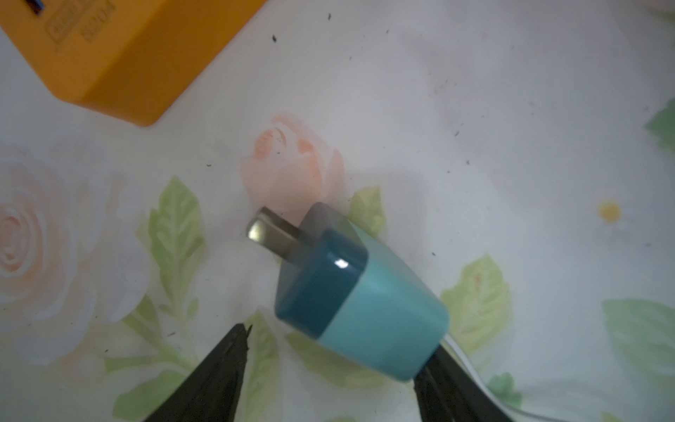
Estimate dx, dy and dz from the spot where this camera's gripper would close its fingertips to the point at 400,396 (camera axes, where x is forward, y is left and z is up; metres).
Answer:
(0.011, -0.031, -0.030)

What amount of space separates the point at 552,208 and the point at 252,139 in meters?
0.13

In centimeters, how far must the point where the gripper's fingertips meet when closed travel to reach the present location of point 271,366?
3.9

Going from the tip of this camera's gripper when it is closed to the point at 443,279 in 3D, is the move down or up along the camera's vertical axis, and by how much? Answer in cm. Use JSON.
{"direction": "up", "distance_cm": 2.0}

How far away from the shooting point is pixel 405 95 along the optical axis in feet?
0.33

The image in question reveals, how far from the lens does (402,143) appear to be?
0.10 m

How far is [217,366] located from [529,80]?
0.15 m

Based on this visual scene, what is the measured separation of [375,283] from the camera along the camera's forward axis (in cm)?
6.3

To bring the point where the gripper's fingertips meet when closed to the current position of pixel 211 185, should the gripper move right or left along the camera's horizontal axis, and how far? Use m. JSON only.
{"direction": "left", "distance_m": 0.056}

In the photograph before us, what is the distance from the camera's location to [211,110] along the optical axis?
0.356 feet

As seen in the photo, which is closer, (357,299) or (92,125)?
(357,299)

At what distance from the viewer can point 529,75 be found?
0.308ft

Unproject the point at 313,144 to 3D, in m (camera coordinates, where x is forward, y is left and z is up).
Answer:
(0.105, 0.008, 0.025)

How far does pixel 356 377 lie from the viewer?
0.11 meters

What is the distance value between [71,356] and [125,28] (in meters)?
0.15

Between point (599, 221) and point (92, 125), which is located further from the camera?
point (92, 125)

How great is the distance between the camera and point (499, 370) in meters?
0.10

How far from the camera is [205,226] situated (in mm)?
112

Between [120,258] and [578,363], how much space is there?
0.690ft

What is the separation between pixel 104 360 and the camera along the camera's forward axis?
122mm

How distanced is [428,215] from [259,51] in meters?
0.10

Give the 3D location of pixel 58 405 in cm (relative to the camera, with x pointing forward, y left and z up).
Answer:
(12.6, 14.4, -10.1)

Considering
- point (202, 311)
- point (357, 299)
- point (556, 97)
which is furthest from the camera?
point (202, 311)

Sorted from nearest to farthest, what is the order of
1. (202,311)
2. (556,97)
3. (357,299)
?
(357,299)
(556,97)
(202,311)

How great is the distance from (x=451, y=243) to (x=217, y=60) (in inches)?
5.03

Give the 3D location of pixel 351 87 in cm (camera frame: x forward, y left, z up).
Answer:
(10.2, -0.9, 4.7)

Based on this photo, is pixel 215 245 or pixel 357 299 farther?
pixel 215 245
